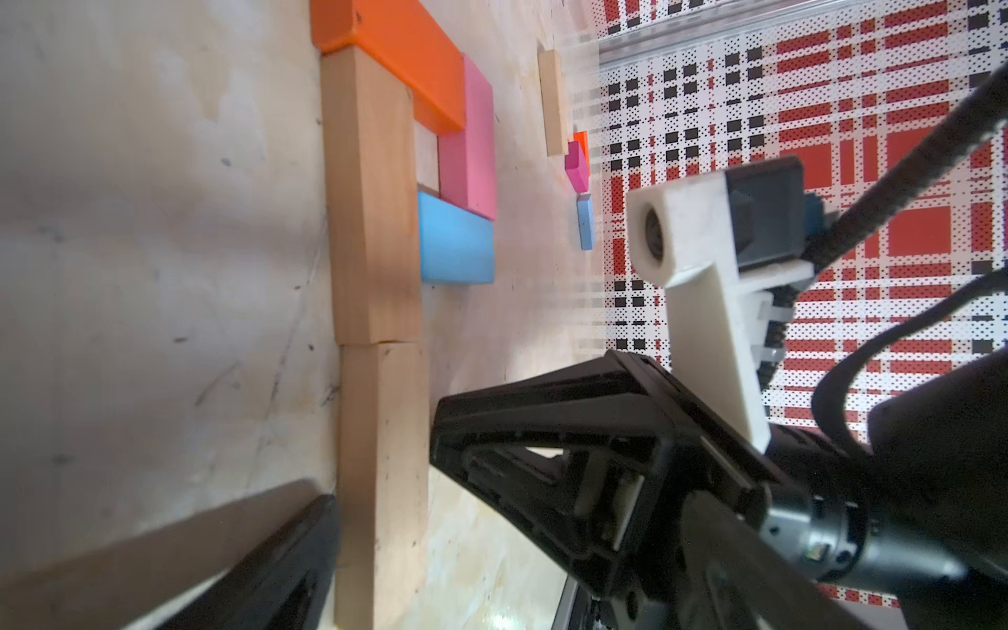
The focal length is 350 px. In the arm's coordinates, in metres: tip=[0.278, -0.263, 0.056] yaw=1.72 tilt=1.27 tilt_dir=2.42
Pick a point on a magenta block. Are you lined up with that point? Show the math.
Magenta block: at (467, 163)
Going straight down, the gripper lands at: (406, 497)
Gap right in the picture ≈ 0.021 m
Gap up in the picture ≈ 0.116 m
Picture right, in the arm's axes = (cos(yaw), sin(yaw)) = (cos(1.72), sin(1.72)) = (-0.149, 0.989)
Picture up, in the arm's axes = (-sin(yaw), cos(yaw)) = (-0.989, -0.149)
Move = gap right · picture right + gap up · picture up = 0.021 · (-0.149, 0.989) + 0.116 · (-0.989, -0.149) = (-0.118, 0.003) m
Goal = tip + move = (0.278, -0.263) + (-0.118, 0.003) = (0.160, -0.260) m
Distance to move = √((-0.118)² + 0.003²) = 0.118 m
Lined up (within 0.02 m)? 0.118 ≥ 0.02, so no
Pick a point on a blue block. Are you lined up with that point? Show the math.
Blue block: at (457, 234)
Going straight down, the gripper lands at: (406, 497)
Gap right in the picture ≈ 0.018 m
Gap up in the picture ≈ 0.084 m
Picture right, in the arm's axes = (cos(yaw), sin(yaw)) = (cos(1.72), sin(1.72)) = (-0.149, 0.989)
Picture up, in the arm's axes = (-sin(yaw), cos(yaw)) = (-0.989, -0.149)
Move = gap right · picture right + gap up · picture up = 0.018 · (-0.149, 0.989) + 0.084 · (-0.989, -0.149) = (-0.086, 0.005) m
Goal = tip + move = (0.278, -0.263) + (-0.086, 0.005) = (0.192, -0.258) m
Distance to move = √((-0.086)² + 0.005²) = 0.086 m
Lined up (within 0.02 m)? 0.086 ≥ 0.02, so no
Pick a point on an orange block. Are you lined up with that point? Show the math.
Orange block: at (390, 27)
Going straight down, the gripper lands at: (406, 497)
Gap right in the picture ≈ -0.029 m
Gap up in the picture ≈ 0.126 m
Picture right, in the arm's axes = (cos(yaw), sin(yaw)) = (cos(1.72), sin(1.72)) = (-0.149, 0.989)
Picture up, in the arm's axes = (-sin(yaw), cos(yaw)) = (-0.989, -0.149)
Move = gap right · picture right + gap up · picture up = -0.029 · (-0.149, 0.989) + 0.126 · (-0.989, -0.149) = (-0.120, -0.047) m
Goal = tip + move = (0.278, -0.263) + (-0.120, -0.047) = (0.158, -0.310) m
Distance to move = √((-0.120)² + (-0.047)²) = 0.129 m
Lined up (within 0.02 m)? 0.129 ≥ 0.02, so no
